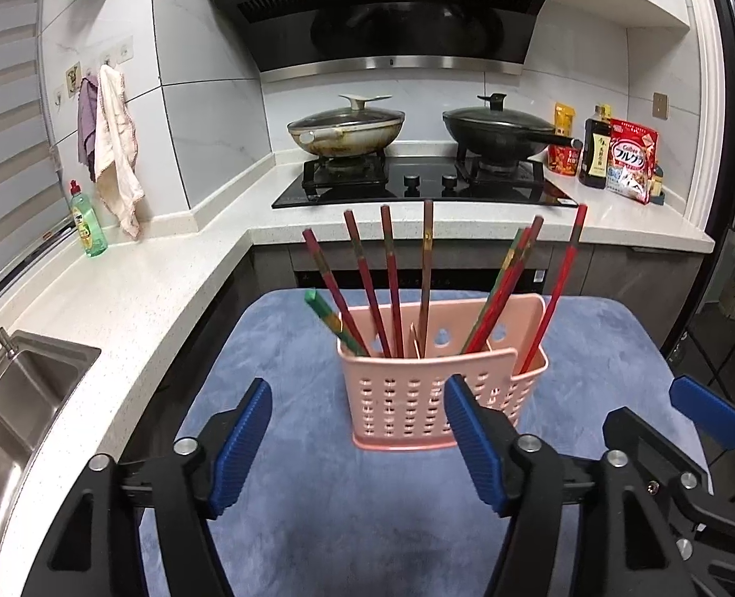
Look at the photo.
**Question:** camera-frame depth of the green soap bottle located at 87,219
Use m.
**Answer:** 0.605

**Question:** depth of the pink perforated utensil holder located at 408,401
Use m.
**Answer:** 0.264

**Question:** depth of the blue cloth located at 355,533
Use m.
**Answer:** 0.242

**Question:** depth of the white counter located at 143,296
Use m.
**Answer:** 0.472

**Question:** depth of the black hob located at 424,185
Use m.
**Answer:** 0.773

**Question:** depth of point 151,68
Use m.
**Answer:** 0.432

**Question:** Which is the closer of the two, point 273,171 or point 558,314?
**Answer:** point 558,314

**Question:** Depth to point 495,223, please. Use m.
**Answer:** 0.606

